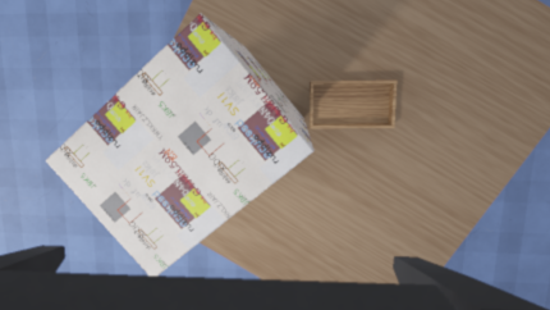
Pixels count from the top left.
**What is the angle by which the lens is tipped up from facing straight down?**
10°.

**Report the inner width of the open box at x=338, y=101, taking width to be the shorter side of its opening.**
4.2 cm.

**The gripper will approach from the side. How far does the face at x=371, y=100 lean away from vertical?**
90°.

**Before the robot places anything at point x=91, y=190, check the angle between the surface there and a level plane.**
0°.

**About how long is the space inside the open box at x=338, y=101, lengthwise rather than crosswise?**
8.0 cm.

